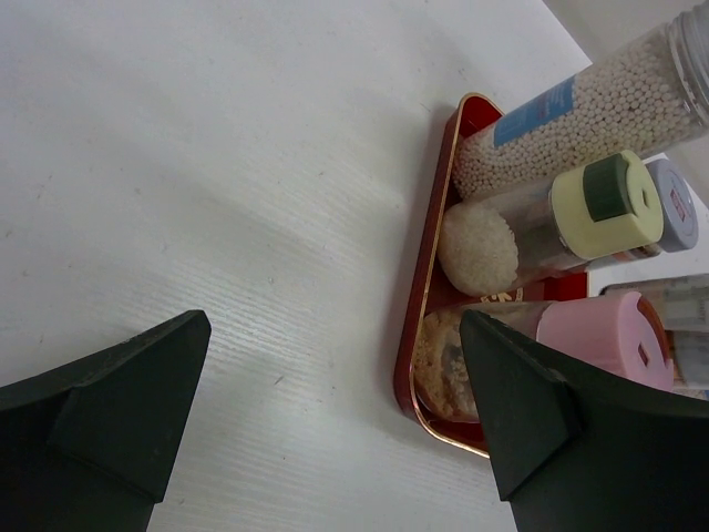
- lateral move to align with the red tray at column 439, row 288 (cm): 6 to the right
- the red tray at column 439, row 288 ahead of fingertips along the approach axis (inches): 3
